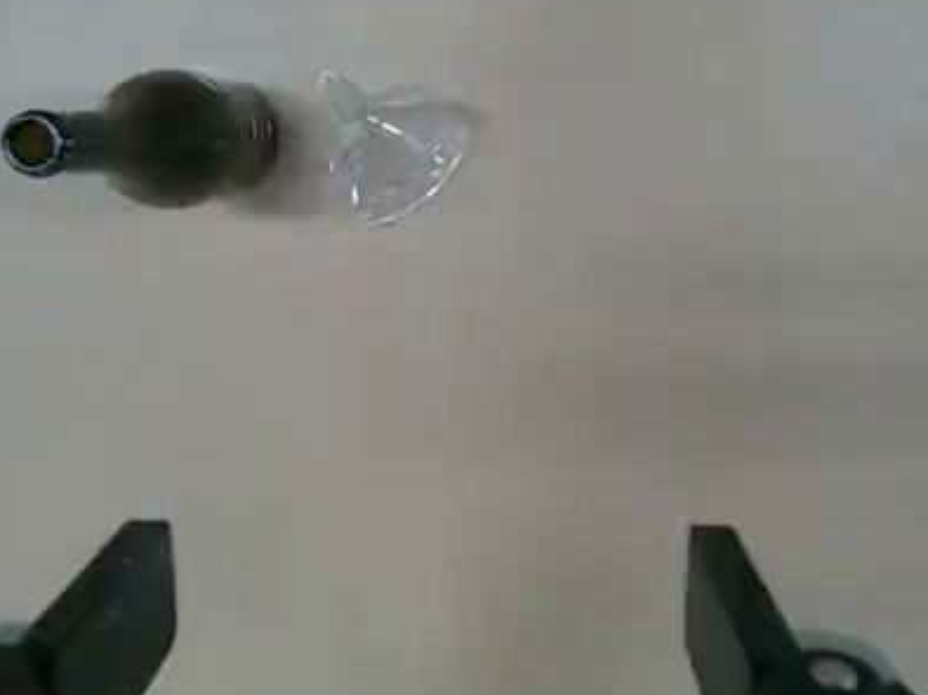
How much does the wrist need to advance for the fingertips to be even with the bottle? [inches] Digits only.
14.8
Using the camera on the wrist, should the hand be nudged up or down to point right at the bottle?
up
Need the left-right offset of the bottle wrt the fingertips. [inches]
6.8 to the left
